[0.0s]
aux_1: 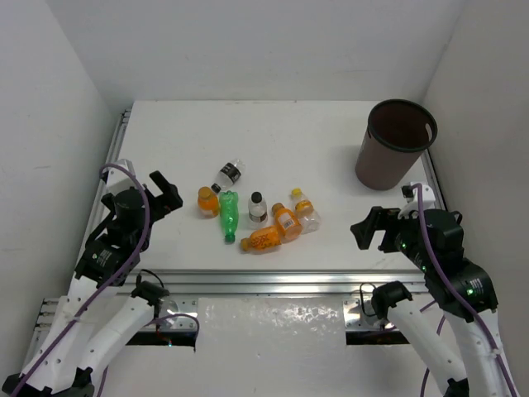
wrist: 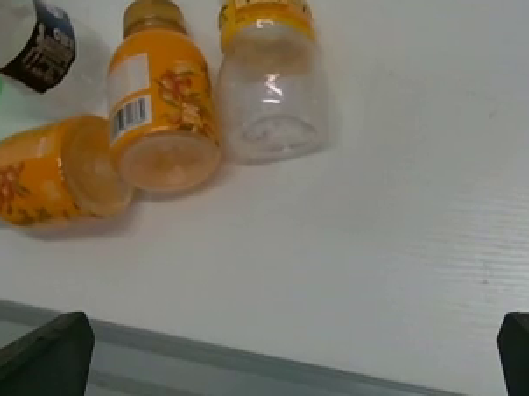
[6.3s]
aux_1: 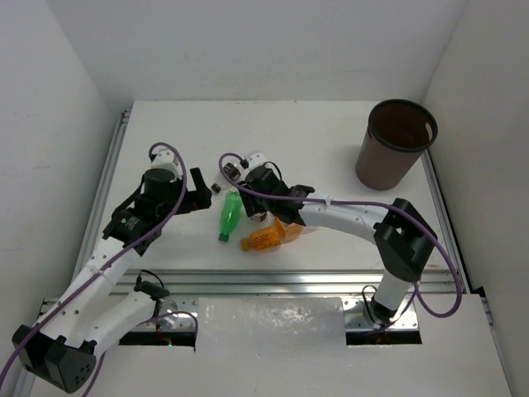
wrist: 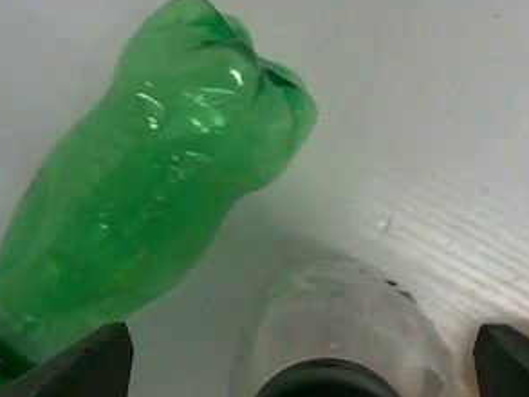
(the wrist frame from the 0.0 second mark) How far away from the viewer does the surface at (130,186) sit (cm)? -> roughly 42.7cm
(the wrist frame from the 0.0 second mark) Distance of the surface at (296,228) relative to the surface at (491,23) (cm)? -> roughly 16.5cm
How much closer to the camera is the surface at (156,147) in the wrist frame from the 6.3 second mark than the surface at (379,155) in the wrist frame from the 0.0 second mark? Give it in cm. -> 20.0cm
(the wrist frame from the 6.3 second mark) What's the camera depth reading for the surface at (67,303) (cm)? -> roughly 21.9cm
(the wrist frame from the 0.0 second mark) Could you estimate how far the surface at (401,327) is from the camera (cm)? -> roughly 37.9cm
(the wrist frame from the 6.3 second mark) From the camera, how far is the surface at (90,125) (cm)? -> roughly 22.0cm
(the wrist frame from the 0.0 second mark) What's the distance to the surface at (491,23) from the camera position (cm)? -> roughly 39.8cm
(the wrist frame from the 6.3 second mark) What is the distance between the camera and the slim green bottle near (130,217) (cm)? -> roughly 20.8cm
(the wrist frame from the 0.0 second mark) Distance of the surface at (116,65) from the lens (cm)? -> roughly 40.9cm
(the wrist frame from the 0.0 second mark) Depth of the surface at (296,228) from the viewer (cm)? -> roughly 41.2cm
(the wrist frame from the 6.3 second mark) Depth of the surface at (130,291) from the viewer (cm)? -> roughly 22.1cm
